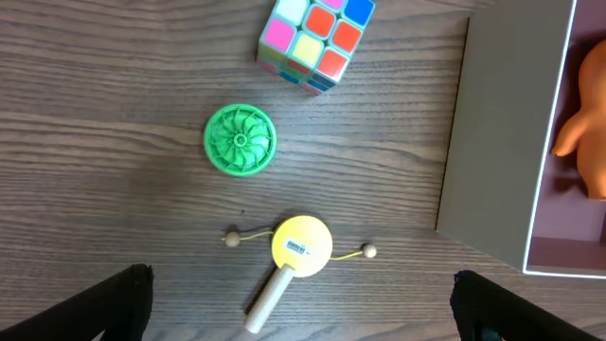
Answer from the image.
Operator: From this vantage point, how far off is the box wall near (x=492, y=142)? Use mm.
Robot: 222
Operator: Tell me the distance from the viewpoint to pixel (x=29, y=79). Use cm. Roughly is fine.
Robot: 21
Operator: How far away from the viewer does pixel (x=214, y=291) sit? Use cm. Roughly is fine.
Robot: 25
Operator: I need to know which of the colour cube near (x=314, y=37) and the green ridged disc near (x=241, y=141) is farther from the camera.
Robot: green ridged disc
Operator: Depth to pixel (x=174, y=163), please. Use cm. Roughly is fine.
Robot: 23
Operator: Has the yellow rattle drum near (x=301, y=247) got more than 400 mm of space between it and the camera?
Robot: No.
